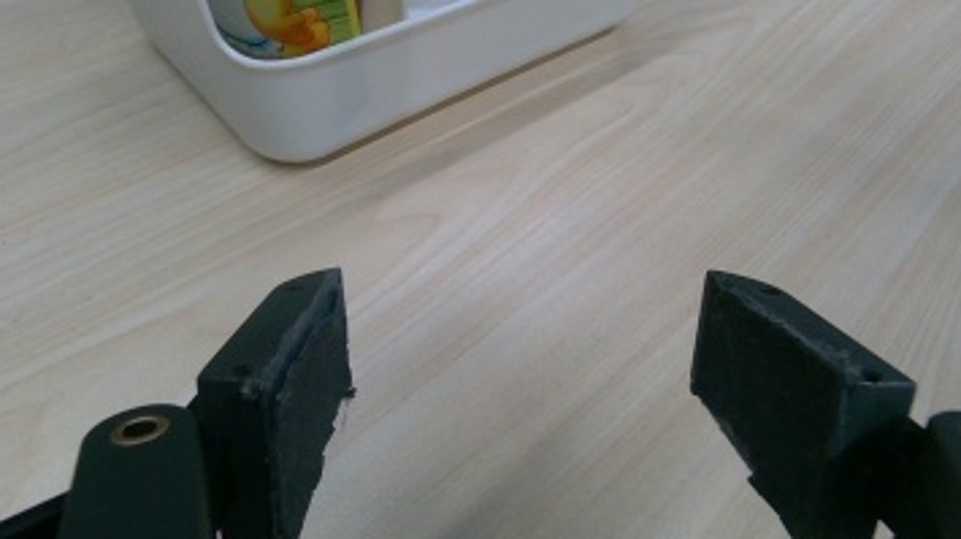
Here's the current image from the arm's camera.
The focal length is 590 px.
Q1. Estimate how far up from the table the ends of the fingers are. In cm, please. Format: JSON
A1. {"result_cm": 6.7}

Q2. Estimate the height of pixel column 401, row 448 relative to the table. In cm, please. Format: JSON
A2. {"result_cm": 0.0}

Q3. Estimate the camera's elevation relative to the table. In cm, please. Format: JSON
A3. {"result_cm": 16.1}

